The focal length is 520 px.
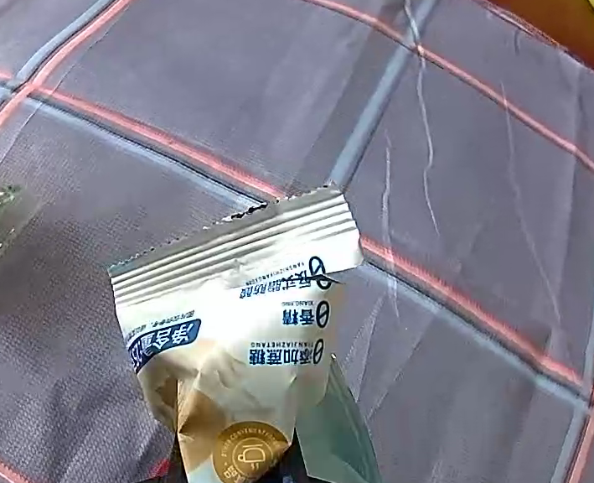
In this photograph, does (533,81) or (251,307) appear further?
(533,81)

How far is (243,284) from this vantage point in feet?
0.330

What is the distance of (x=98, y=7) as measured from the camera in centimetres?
27.5

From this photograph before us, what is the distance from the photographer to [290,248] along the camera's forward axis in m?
0.101

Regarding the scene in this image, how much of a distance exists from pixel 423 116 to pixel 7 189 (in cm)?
21.5

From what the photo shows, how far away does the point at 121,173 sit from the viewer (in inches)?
8.92

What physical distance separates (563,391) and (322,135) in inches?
6.89

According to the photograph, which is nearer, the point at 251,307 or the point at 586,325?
the point at 251,307

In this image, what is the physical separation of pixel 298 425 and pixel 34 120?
0.209 meters

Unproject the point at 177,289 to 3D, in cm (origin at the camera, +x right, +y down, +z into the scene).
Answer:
(-2.5, 1.0, 10.7)

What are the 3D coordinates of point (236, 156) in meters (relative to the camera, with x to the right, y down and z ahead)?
(-0.028, -0.041, 0.241)

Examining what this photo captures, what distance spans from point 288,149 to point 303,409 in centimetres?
17.0

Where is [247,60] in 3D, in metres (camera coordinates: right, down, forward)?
(-0.025, -0.100, 0.271)

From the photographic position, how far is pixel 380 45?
0.297 meters

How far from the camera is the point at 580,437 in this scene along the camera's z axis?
8.50 inches

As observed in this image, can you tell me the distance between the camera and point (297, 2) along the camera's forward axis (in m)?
0.301

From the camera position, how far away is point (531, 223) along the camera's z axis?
0.263m

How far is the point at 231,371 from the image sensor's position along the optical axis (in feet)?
0.313

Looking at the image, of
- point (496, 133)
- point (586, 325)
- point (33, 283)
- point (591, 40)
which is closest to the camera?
point (33, 283)

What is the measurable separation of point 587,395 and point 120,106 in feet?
0.912

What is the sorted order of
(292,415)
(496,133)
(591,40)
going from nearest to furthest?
(292,415)
(496,133)
(591,40)

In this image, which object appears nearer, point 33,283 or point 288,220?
point 288,220

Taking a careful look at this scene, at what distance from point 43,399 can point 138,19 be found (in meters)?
0.216
